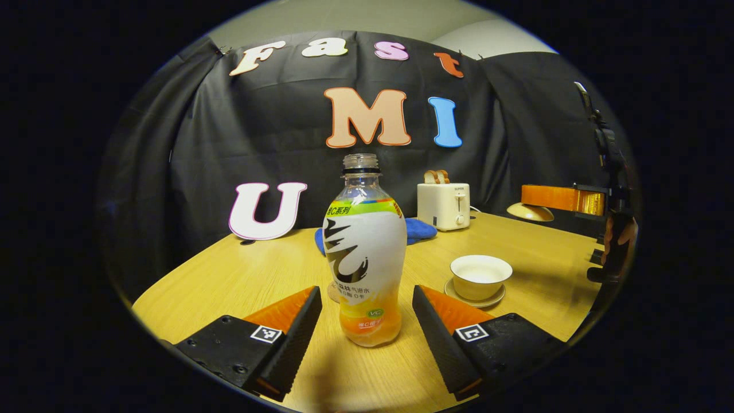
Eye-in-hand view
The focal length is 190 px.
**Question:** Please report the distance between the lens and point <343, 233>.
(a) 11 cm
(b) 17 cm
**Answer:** a

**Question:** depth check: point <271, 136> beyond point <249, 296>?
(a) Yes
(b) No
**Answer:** a

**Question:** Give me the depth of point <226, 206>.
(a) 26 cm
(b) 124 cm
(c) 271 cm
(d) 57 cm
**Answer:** d

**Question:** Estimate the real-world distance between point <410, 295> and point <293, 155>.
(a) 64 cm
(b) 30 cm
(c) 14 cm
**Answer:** a

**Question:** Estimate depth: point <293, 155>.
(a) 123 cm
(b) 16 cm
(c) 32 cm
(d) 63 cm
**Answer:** d

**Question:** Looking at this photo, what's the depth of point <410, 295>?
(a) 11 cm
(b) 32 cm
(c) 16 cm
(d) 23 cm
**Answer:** d

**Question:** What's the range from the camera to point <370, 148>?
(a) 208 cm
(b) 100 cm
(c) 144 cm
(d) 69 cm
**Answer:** d

